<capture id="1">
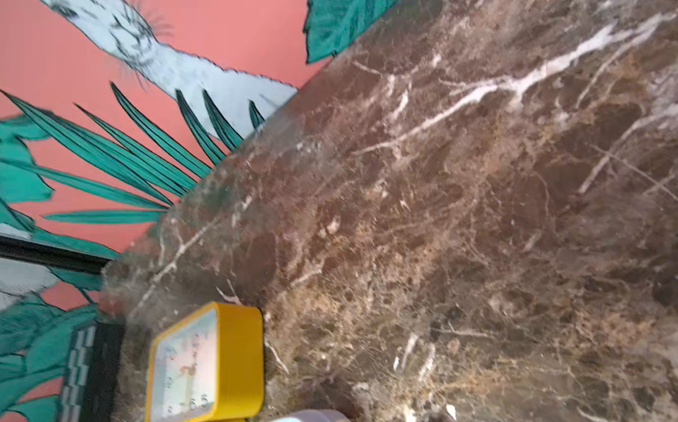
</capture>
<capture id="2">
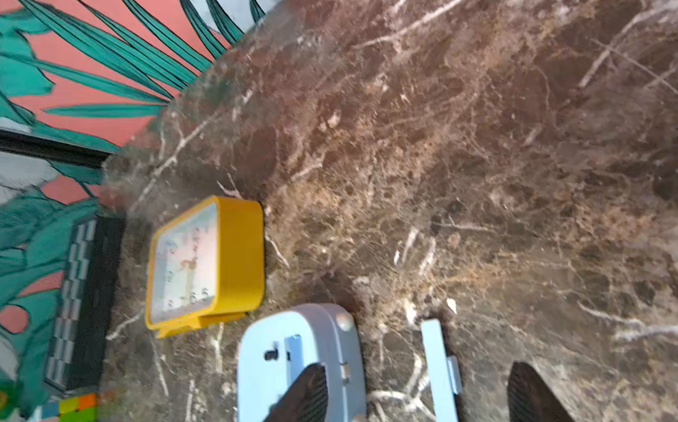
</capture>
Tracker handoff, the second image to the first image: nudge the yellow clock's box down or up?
Down.
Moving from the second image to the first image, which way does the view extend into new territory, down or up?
Up.
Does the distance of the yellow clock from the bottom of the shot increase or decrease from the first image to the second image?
Increase.
